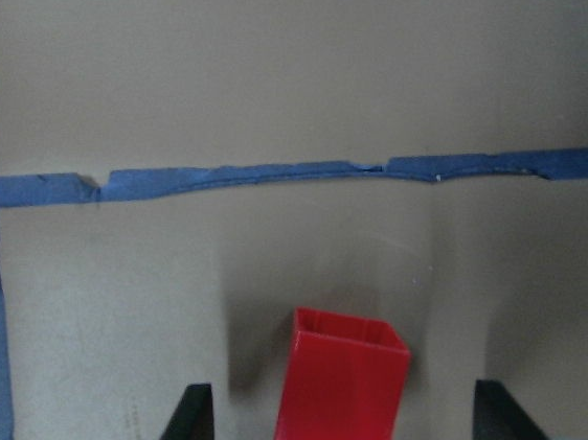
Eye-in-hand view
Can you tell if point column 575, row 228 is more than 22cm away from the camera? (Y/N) N
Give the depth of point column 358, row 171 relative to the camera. 15.8cm
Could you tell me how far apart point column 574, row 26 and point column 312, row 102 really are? 8.9cm
